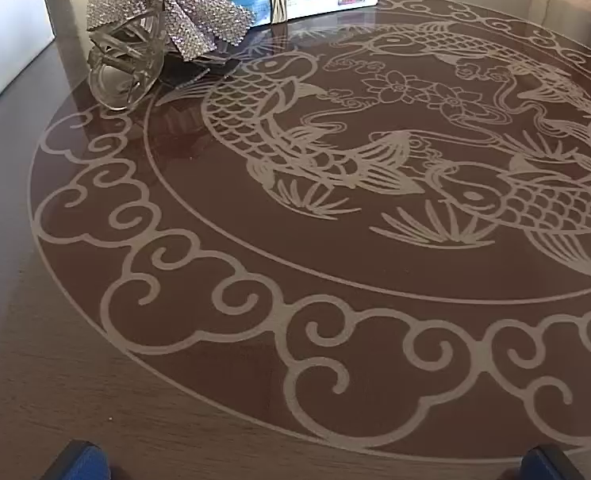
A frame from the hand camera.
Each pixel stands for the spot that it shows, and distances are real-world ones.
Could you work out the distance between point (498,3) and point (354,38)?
16.1 cm
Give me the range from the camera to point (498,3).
33.8 cm
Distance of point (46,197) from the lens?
18.2 cm
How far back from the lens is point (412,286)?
14.6 cm
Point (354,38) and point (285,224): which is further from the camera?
point (354,38)
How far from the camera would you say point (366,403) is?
12.0 cm
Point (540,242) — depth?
15.9 cm
